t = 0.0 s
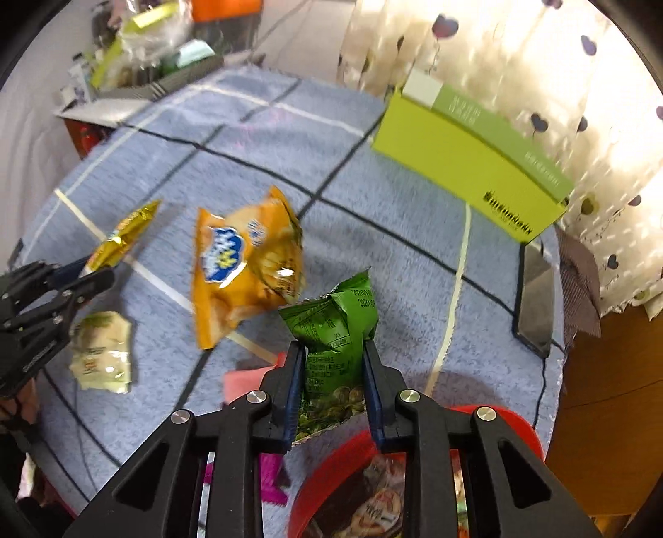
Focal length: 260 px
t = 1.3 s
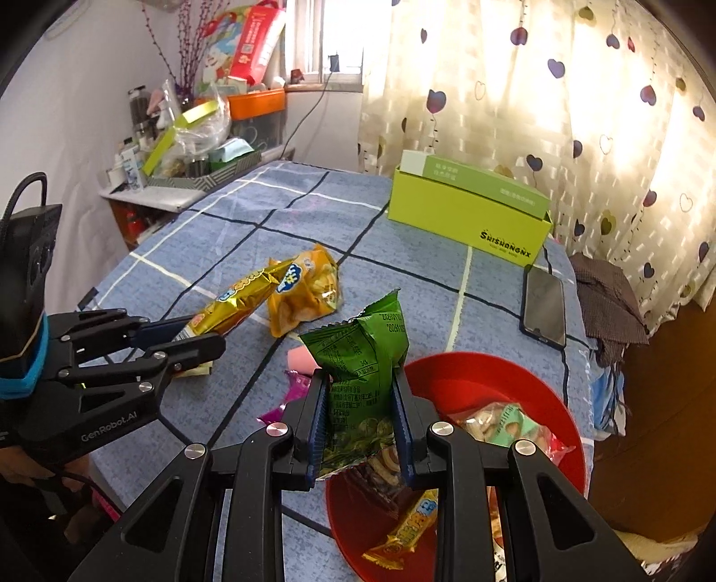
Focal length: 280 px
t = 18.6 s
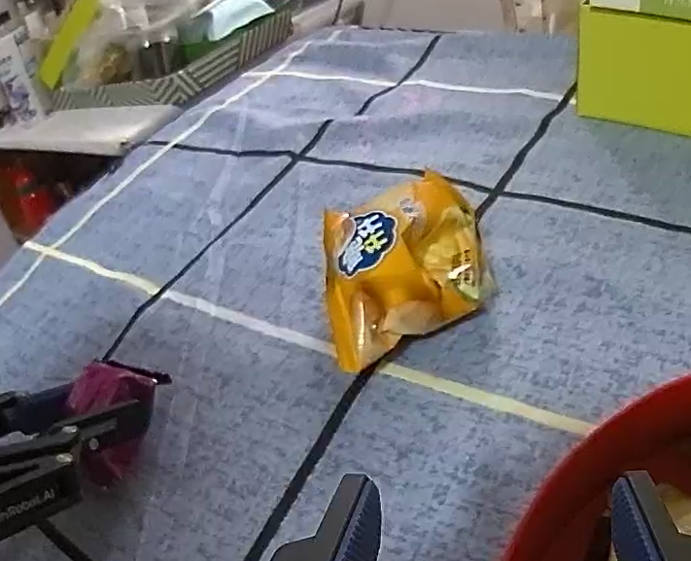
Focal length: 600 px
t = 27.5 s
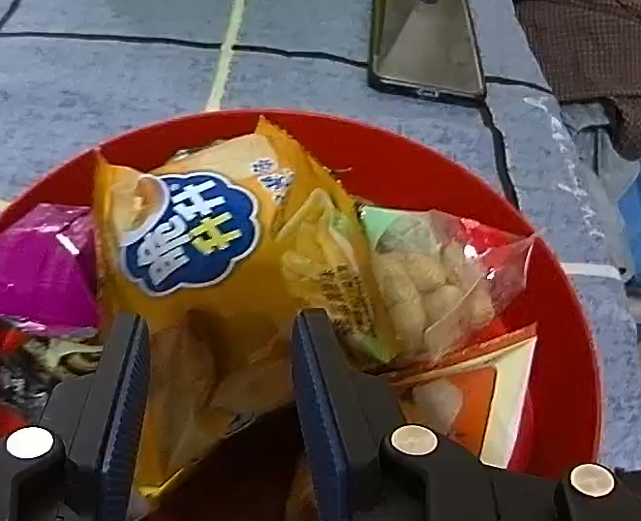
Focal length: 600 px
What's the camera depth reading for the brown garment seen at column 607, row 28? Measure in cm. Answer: 55.5 cm, roughly.
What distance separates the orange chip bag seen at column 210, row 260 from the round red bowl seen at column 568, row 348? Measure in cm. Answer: Around 13.4 cm, point to point.
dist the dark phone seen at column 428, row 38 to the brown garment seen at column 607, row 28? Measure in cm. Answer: Approximately 30.9 cm.
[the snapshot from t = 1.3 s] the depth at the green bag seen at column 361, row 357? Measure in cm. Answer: That's 10.5 cm.
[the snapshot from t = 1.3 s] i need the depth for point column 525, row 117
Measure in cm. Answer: Maybe 46.5 cm.
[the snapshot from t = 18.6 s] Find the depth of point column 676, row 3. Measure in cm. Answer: Depth: 33.5 cm.
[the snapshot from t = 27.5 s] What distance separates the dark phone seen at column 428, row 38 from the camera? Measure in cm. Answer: I'd say 38.3 cm.
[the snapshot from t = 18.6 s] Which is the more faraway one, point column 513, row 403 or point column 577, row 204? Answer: That's point column 577, row 204.
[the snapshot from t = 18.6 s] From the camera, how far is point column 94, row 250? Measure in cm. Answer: Close to 44.3 cm.
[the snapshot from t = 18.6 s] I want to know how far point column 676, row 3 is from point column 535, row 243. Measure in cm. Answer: Roughly 20.7 cm.
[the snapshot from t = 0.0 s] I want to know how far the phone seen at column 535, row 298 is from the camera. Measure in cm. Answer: 25.1 cm.
